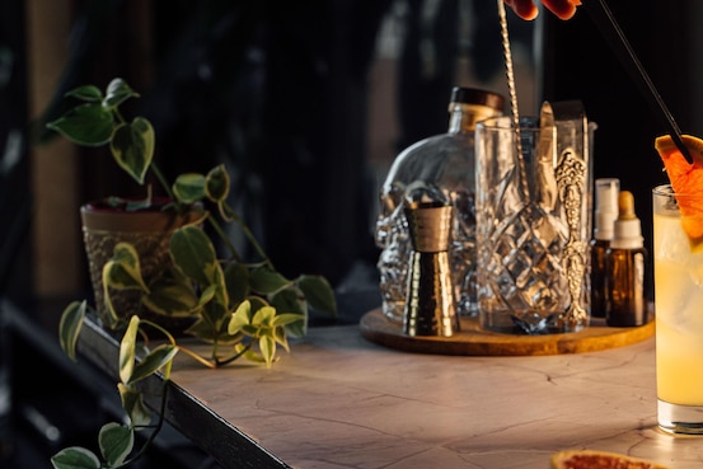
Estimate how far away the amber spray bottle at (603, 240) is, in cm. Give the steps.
Opposite edges: (608, 178), (600, 317)
True size ≈ 10.9 cm
Apparent size = sqrt((608 - 600)^2 + (317 - 178)^2) = 139 px
Focal length ≈ 2160 px
Distance from the camera = focal length * true size / apparent size = 2160 * 10.9 / 139 = 169.4 cm
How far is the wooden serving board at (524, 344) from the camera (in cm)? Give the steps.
Opposite edges: (359, 331), (652, 335)
True size ≈ 22.1 cm
Apparent size = sqrt((652 - 359)^2 + (335 - 331)^2) = 293 px
Distance from the camera = focal length * true size / apparent size = 2160 * 22.1 / 293 = 162.9 cm
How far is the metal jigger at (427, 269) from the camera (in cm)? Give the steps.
Opposite edges: (431, 202), (430, 336)
True size ≈ 10.2 cm
Apparent size = sqrt((431 - 430)^2 + (336 - 202)^2) = 134 px
Distance from the camera = focal length * true size / apparent size = 2160 * 10.2 / 134 = 164.4 cm
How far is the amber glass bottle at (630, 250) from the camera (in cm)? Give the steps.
Opposite edges: (627, 190), (626, 327)
True size ≈ 10.6 cm
Apparent size = sqrt((627 - 626)^2 + (327 - 190)^2) = 137 px
Distance from the camera = focal length * true size / apparent size = 2160 * 10.6 / 137 = 167.1 cm
